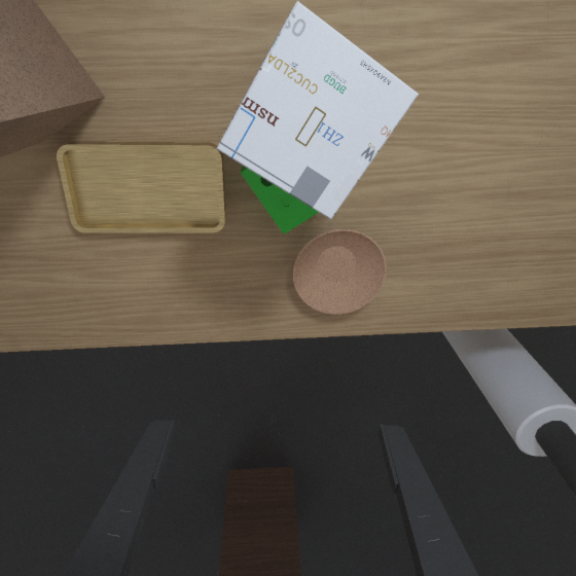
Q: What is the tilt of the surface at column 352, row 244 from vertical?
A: 52°
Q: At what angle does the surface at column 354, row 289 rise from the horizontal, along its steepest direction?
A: 40°
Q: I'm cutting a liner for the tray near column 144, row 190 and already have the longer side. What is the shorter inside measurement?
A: 2.8 inches
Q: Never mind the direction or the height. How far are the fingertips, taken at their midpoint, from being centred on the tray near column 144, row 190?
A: 4.4 inches
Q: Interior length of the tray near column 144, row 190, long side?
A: 5.3 inches
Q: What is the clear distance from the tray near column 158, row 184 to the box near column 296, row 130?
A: 1.4 inches
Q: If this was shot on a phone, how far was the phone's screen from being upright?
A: 63°
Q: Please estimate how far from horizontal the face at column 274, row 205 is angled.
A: 0°
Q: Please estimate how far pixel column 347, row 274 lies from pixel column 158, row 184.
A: 8.2 inches
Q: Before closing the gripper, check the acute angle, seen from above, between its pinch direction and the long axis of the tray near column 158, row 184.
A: 1°
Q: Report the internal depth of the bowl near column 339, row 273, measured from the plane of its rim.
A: 0.9 inches
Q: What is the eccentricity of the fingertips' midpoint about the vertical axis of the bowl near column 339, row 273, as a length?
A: 4.3 inches
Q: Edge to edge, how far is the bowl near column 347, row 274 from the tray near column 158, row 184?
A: 3.0 inches
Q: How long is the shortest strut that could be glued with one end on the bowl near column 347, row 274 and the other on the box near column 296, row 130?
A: 2.8 inches
